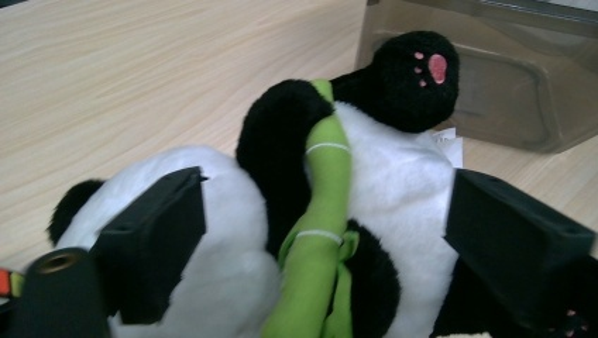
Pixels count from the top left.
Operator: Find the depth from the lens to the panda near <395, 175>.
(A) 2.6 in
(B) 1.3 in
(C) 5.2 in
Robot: (C) 5.2 in
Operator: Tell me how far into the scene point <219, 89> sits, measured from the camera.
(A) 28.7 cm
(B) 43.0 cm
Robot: (A) 28.7 cm
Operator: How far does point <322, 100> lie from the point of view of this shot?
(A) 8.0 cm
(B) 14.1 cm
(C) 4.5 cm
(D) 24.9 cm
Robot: (B) 14.1 cm
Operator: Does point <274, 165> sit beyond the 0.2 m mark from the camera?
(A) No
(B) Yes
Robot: (A) No
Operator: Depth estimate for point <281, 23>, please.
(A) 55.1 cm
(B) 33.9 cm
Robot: (B) 33.9 cm
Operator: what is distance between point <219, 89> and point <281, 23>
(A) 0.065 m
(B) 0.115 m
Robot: (B) 0.115 m
